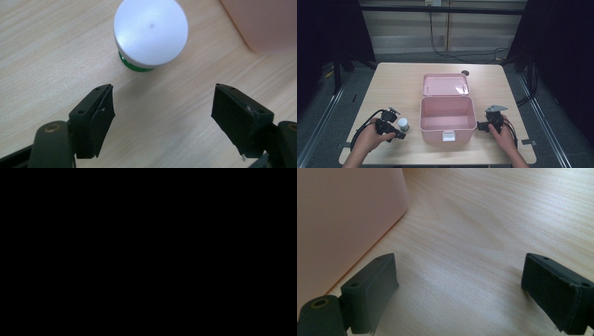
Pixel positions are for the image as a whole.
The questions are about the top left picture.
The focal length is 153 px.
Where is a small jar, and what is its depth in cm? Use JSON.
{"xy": [151, 33], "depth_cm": 8.0}
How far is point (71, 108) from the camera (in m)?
0.124
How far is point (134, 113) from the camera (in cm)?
13.4
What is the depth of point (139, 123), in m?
0.135
